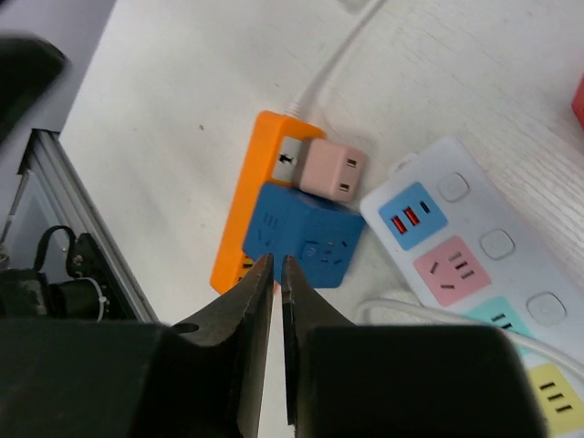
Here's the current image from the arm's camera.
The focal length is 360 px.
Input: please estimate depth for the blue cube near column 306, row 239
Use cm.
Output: 23.7
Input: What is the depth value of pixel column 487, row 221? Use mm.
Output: 209
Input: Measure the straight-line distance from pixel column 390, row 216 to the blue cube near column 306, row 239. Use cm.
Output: 5.9
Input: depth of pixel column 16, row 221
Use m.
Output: 0.646
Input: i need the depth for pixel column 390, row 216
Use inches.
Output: 9.5
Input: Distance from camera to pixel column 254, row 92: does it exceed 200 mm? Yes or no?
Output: yes
